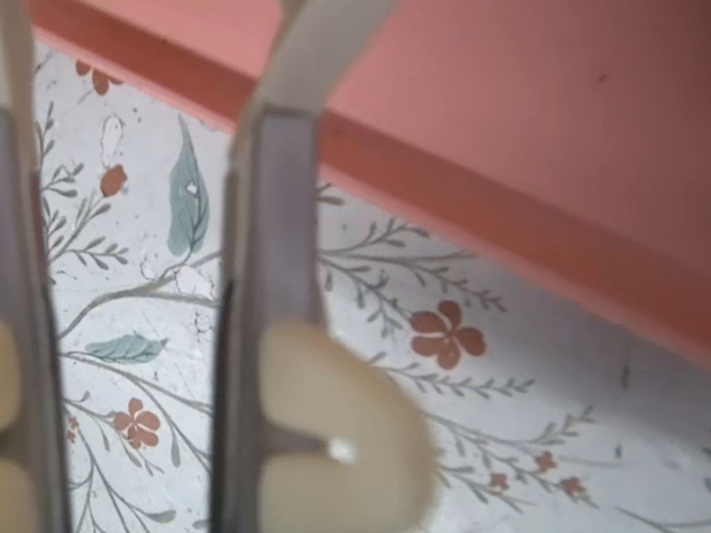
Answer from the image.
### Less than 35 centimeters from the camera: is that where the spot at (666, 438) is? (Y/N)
Y

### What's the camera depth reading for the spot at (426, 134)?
13.7 centimeters

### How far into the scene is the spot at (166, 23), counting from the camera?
14.4 centimeters

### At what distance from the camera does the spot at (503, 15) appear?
13.1 centimeters

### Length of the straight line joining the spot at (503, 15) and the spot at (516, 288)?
4.8 centimeters

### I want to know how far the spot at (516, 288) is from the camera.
14.1 centimeters

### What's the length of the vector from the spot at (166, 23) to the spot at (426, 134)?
6.4 centimeters

